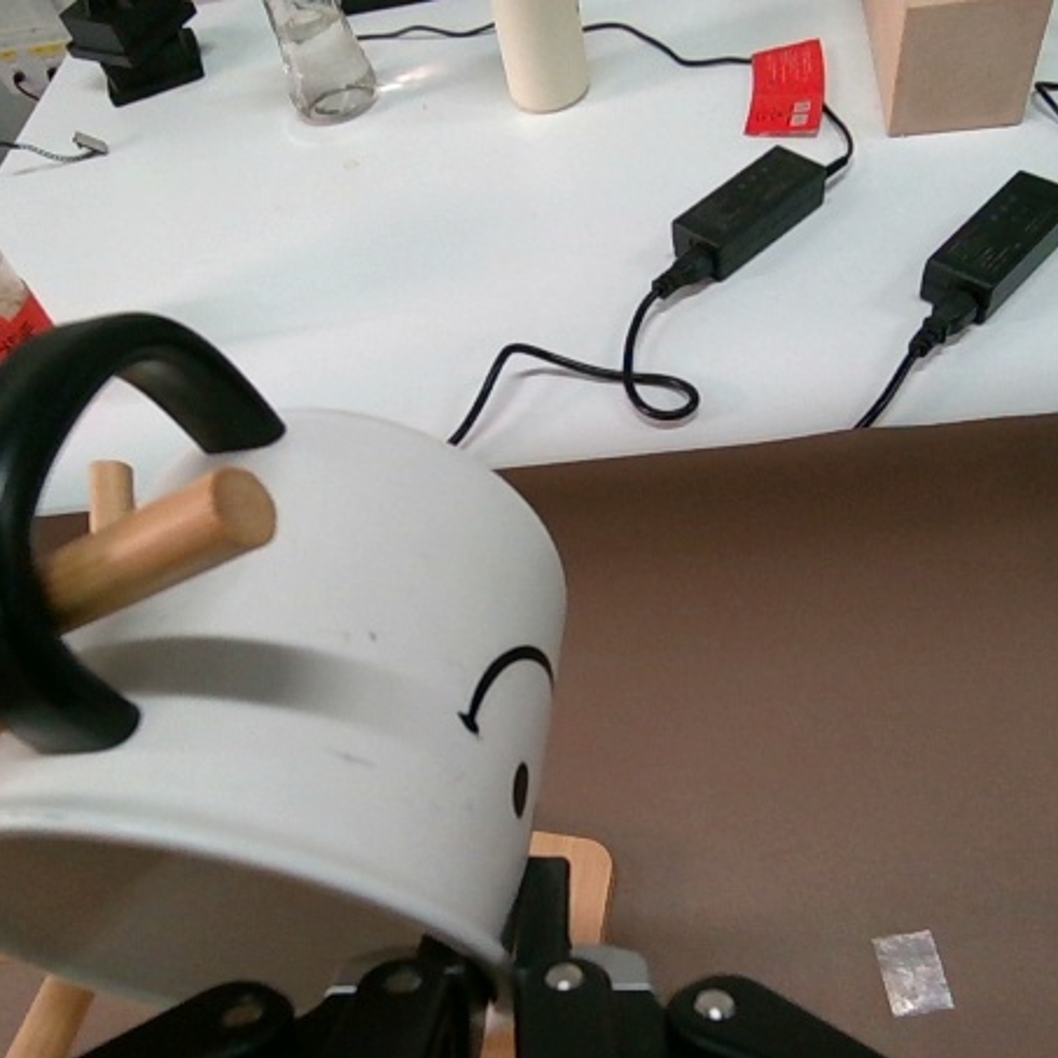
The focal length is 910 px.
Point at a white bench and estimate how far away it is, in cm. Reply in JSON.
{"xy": [512, 237], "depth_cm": 66.3}
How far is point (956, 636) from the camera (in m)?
0.436
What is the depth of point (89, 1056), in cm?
10.2
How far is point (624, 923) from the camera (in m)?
0.386
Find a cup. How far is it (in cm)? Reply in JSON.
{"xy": [328, 678], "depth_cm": 11.8}
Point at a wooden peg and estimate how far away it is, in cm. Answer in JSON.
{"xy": [162, 552], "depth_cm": 9.5}
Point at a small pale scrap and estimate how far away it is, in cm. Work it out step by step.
Location: (907, 975)
Edges: (884, 981), (942, 965)
Apparent span = sqrt((942 - 884)^2 + (981 - 965)^2) = 60 px
True span: about 2.4 cm
Distance = focal length * true span / apparent span = 910 * 2.4 / 60 = 36.4 cm
